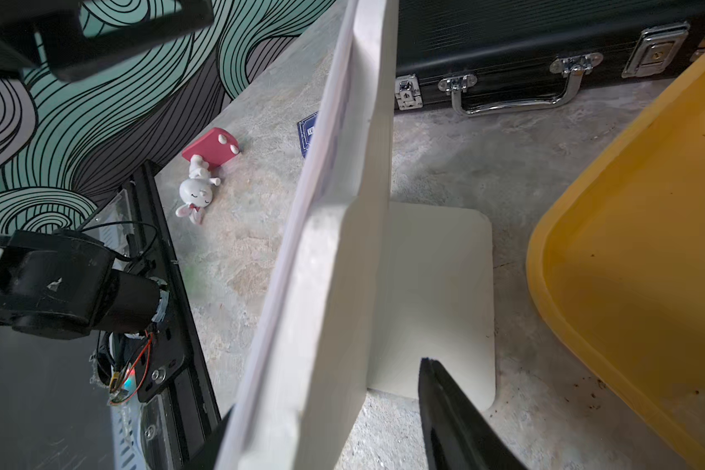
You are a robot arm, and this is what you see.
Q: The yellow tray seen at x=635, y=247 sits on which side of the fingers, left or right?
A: I'd say right.
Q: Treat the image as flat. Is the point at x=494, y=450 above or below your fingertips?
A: The point at x=494, y=450 appears below the fingertips in the image.
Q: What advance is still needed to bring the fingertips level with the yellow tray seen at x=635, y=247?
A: Estimated 4.3 inches.
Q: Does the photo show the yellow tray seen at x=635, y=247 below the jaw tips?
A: No.
